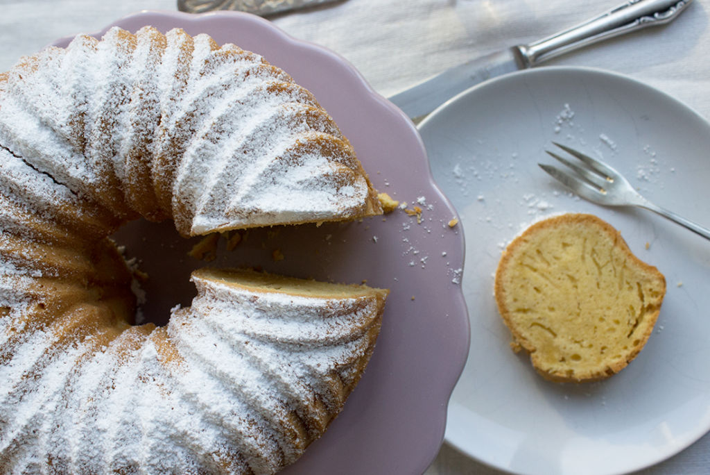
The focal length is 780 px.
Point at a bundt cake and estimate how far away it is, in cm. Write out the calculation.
Position in the image: (577, 298)
Endpoints: (523, 232), (628, 362)
Size in the image = √((628 − 523)² + (362 − 232)²) = 167 px
True size ≈ 8.1 cm
Depth = focal length × true size ÷ size in the image = 780 × 8.1 ÷ 167 = 37.8 cm
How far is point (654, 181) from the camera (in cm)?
39.3
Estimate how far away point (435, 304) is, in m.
0.335
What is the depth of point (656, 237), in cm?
39.0
